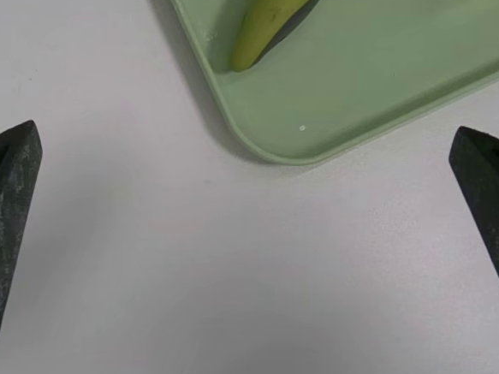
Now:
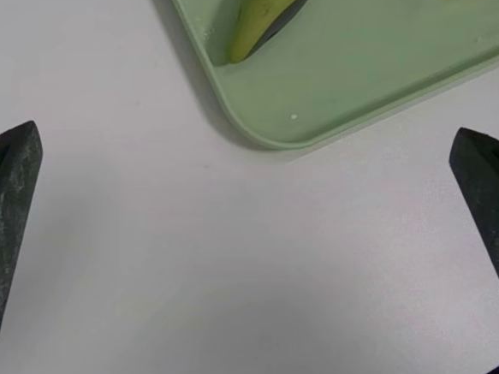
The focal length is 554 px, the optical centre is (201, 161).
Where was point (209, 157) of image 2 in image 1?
[210, 172]
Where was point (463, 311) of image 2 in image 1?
[478, 333]
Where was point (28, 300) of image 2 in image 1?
[19, 326]
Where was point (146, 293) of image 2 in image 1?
[143, 318]
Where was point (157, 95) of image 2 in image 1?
[154, 105]
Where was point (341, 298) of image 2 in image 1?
[348, 320]
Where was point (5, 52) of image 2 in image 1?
out of view
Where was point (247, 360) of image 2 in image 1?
out of view
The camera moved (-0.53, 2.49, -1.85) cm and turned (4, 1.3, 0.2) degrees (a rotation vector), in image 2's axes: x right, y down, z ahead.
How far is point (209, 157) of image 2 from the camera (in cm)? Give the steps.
Same point in image 1: (210, 172)
Lens distortion: small
With the camera's turn undone = (210, 172) rotated by (-4, -1.3, -0.2) degrees = (198, 211)
Shift in y = 211 - 157 = 54 px
Pixels from centre = 211 - 161 = 50 px
Depth = (focal length * move down - pixels from centre * move ahead) / shift = (554 * 2.49 - 50 * (-1.85)) / 54 = (1379.46 - (-92.5)) / 54 = 1471.96 / 54 = 27.3 cm
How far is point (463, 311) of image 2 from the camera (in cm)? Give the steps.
Same point in image 1: (478, 333)
Lens distortion: small
With the camera's turn undone = (478, 333) rotated by (-4, -1.3, -0.2) degrees = (470, 373)
Shift in y = 373 - 311 = 62 px
Pixels from centre = 373 - 161 = 212 px
Depth = (focal length * move down - pixels from centre * move ahead) / shift = (554 * 2.49 - 212 * (-1.85)) / 62 = (1379.46 - (-392.2)) / 62 = 1771.66 / 62 = 28.6 cm
